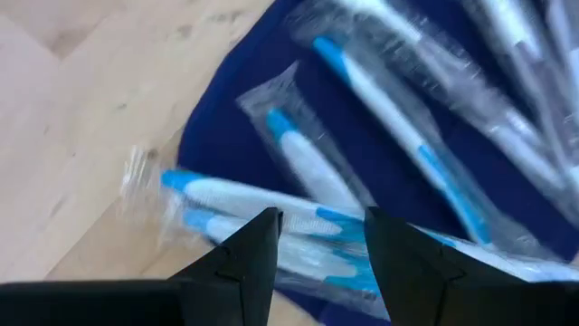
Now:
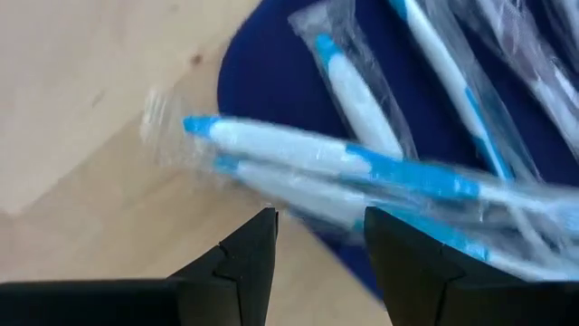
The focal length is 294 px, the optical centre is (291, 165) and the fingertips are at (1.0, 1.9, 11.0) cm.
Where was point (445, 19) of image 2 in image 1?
[391, 78]
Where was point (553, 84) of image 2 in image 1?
[507, 124]
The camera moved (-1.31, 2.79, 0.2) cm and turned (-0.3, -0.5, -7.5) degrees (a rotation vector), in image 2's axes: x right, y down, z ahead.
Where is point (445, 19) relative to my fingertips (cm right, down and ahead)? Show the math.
Same point in image 1: (391, 78)
Lens distortion: small
Without the rotation = (391, 78) rotated by (0.3, 0.5, 7.5) degrees = (405, 90)
Disparity in y = 90 − 19 = 71 px
Pixels from centre = 90 − 165 = -75 px
Depth = (focal length × move down − pixels from centre × move ahead) ÷ disparity = (294 × 2.79 − (-75) × 0.2) ÷ 71 = (820.26 − (-15)) ÷ 71 = 835.26 ÷ 71 = 11.8 cm
Right of the camera = (x − centre x) × depth ÷ focal length = (445 − 291) × 11.8 ÷ 294 = 6.2 cm
Down from the camera = (y − centre y) × depth ÷ focal length = (19 − 165) × 11.8 ÷ 294 = -5.9 cm
From the fingertips = (right, down, depth) − fingertips = (6.2, -5.9, 11.8) − (1.0, 1.9, 11.0) = (5.2, -7.8, 0.8) cm
If I closed now, would that point be between the fingertips? no
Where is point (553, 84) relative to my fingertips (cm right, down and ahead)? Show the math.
Same point in image 1: (507, 124)
Lens distortion: small
Without the rotation = (507, 124) rotated by (0.3, 0.5, 7.5) degrees = (515, 151)
Disparity in y = 151 − 84 = 67 px
Pixels from centre = 151 − 165 = -14 px
Depth = (focal length × move down − pixels from centre × move ahead) ÷ disparity = (294 × 2.79 − (-14) × 0.2) ÷ 67 = (820.26 − (-2.8)) ÷ 67 = 823.06 ÷ 67 = 12.3 cm
Right of the camera = (x − centre x) × depth ÷ focal length = (553 − 291) × 12.3 ÷ 294 = 11.0 cm
Down from the camera = (y − centre y) × depth ÷ focal length = (84 − 165) × 12.3 ÷ 294 = -3.4 cm
From the fingertips = (right, down, depth) − fingertips = (11.0, -3.4, 12.3) − (1.0, 1.9, 11.0) = (10.0, -5.3, 1.3) cm
If I closed now, would that point be between the fingertips? no
